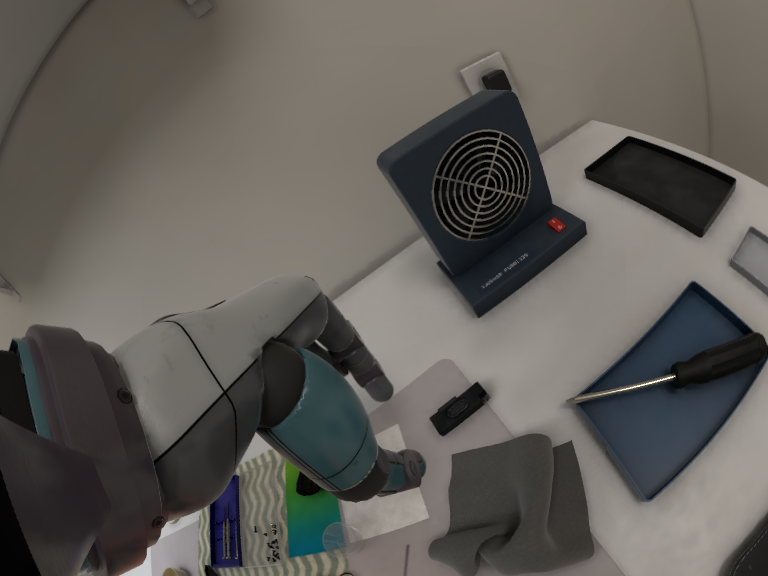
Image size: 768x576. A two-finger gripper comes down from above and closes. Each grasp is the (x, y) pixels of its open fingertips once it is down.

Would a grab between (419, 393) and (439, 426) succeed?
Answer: No

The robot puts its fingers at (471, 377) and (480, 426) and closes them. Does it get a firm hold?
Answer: Yes

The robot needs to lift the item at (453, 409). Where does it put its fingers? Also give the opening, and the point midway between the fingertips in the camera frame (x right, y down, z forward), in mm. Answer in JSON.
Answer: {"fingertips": [[449, 393], [473, 426]], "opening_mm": 45, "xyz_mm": [72, 114, 268]}

